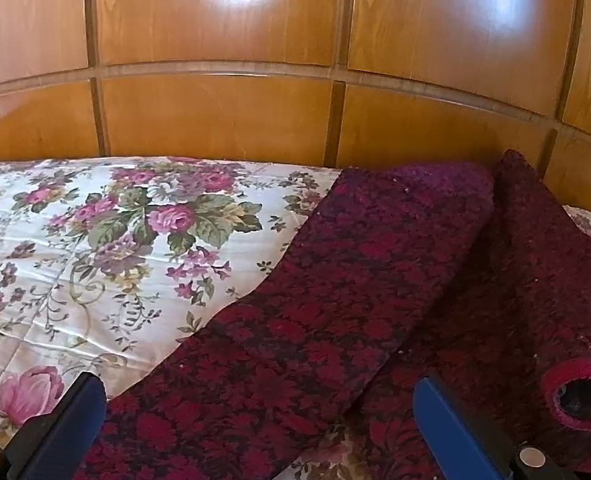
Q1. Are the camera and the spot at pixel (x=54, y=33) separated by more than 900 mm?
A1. no

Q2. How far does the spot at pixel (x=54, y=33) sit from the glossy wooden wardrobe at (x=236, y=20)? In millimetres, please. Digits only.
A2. 313

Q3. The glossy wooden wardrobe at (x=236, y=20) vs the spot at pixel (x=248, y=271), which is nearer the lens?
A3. spot at pixel (x=248, y=271)

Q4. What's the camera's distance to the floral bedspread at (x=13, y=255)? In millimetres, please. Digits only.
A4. 312

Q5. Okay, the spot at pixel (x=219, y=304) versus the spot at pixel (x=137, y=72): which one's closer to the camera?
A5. spot at pixel (x=219, y=304)

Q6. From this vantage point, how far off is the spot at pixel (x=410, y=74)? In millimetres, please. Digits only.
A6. 525

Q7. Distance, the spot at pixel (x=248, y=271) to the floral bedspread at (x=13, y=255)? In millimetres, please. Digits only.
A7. 245

